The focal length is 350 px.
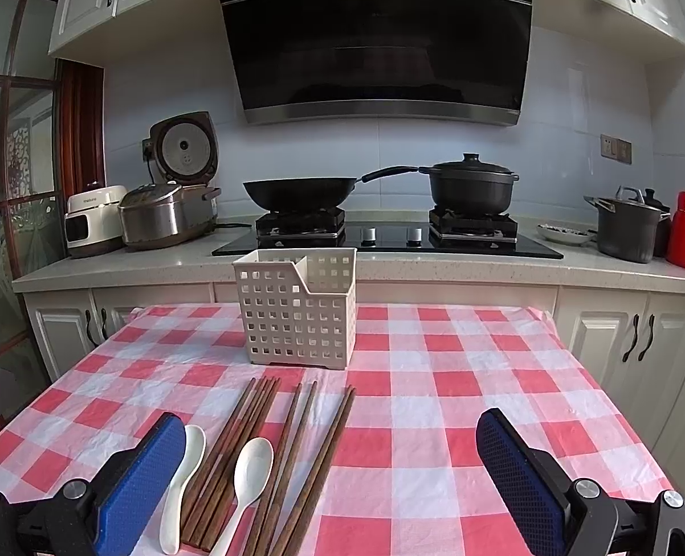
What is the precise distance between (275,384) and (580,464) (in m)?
0.365

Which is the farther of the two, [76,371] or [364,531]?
[76,371]

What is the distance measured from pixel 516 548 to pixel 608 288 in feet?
2.223

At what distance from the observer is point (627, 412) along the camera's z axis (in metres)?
0.721

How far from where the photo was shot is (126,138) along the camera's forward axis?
1.210 meters

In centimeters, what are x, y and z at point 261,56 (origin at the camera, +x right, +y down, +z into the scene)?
(-23.6, -68.9, 90.4)

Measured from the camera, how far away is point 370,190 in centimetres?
120.4

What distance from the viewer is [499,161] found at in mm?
1128

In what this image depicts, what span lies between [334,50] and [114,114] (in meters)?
1.000

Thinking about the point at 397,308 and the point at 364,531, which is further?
the point at 397,308

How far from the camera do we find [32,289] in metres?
0.761

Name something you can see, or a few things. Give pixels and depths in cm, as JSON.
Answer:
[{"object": "red-checked tablecloth", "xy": [443, 454], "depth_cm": 29.5}, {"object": "white lattice utensil holder", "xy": [298, 309], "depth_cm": 43.6}]

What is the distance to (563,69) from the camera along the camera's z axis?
98.0 cm

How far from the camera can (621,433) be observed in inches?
10.89

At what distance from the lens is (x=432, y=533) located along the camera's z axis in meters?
0.209

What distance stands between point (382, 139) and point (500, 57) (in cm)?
50.2

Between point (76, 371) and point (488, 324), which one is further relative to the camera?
point (488, 324)

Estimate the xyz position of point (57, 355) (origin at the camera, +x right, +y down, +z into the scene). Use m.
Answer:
(-0.928, 0.224, 0.846)
